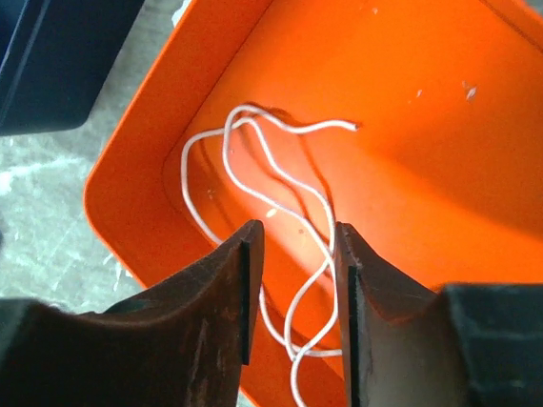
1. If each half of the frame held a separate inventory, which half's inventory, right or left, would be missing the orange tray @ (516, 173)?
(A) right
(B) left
(B) left
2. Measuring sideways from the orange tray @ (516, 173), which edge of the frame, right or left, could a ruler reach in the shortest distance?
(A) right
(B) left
(A) right
